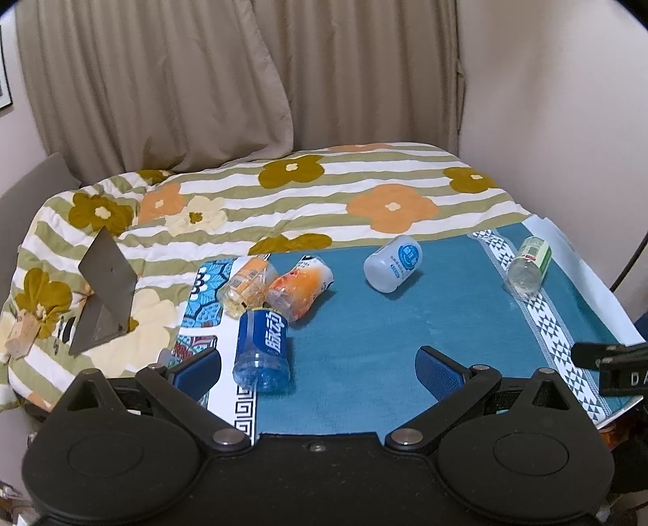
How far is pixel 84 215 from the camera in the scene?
0.918 m

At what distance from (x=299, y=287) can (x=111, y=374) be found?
0.557m

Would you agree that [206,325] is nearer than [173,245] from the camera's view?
Yes

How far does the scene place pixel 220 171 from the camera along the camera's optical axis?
3.990ft

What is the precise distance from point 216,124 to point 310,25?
65.4cm

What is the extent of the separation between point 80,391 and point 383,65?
1.589 metres

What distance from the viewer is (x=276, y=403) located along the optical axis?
332mm

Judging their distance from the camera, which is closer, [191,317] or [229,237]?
[191,317]

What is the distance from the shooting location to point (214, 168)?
1.404 meters

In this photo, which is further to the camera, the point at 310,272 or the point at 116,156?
the point at 116,156

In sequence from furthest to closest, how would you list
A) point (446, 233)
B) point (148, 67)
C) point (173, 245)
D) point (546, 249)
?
point (148, 67)
point (173, 245)
point (446, 233)
point (546, 249)

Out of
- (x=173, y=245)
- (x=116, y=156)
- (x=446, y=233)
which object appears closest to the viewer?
(x=446, y=233)

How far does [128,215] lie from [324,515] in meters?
1.380

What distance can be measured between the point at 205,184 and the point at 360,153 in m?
0.666

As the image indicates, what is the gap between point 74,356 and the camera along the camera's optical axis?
59.6 cm

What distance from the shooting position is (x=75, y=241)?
34.03 inches

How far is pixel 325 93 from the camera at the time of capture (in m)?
1.260

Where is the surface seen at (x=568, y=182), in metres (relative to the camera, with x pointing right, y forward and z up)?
(0.859, 0.725, 0.339)

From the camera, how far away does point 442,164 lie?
3.732 feet

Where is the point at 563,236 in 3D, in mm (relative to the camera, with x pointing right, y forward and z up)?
(466, 429, 85)

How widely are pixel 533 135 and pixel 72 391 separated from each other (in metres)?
1.304

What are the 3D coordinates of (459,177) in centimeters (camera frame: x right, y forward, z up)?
(55.1, 103.4, 40.7)

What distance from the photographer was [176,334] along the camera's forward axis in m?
0.646
